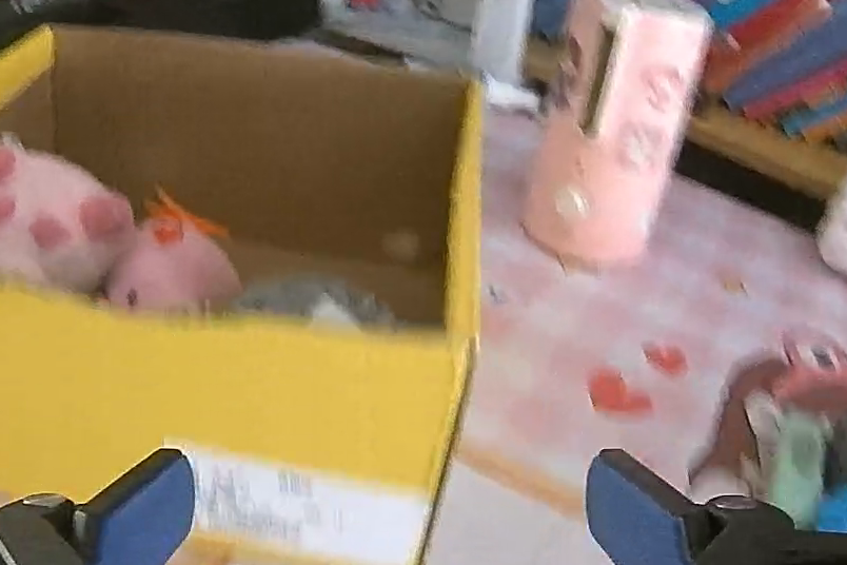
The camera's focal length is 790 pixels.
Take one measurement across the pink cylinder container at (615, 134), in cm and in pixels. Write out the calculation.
Physical size ≈ 8.4 cm
Edges: (544, 109), (680, 144)
Size in the image = √((680 − 544)² + (144 − 109)²) = 140 px
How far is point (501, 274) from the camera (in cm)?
45.9
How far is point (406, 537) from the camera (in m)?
0.26
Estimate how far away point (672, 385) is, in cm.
39.3
